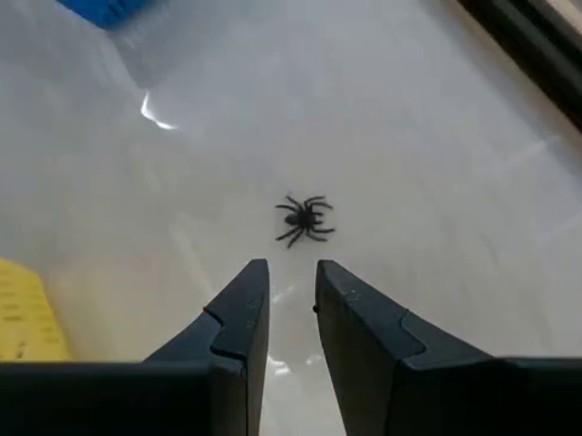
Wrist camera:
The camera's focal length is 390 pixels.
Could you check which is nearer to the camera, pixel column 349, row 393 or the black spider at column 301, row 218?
Pixel column 349, row 393.
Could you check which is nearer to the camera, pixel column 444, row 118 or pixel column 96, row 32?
Pixel column 444, row 118.
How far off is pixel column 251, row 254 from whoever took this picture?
Around 223 mm.
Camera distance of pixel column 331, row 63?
Around 237 mm.
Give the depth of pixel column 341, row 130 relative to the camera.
Around 228 mm.
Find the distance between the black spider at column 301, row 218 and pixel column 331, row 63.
Around 95 mm.
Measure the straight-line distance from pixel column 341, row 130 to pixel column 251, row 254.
Around 87 mm.
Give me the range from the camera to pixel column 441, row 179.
Around 214 mm.
